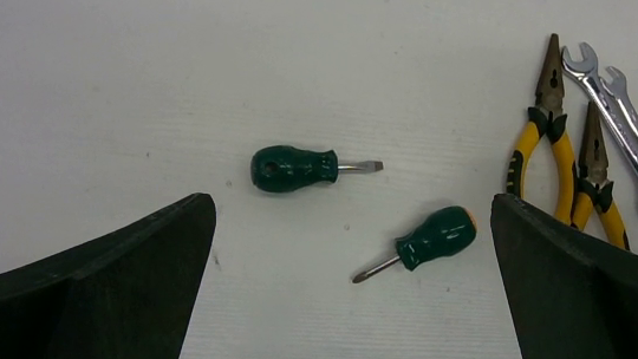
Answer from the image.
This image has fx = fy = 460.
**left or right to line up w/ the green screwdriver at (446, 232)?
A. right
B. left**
A

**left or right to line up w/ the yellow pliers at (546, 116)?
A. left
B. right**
B

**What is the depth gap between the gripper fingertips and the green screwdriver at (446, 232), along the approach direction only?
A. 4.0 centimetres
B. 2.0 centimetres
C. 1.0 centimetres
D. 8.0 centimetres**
D

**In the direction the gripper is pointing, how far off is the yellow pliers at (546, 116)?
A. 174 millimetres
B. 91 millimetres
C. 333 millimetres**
A

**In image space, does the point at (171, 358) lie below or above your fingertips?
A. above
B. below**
B

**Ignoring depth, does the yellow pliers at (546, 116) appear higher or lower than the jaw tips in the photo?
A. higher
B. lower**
A

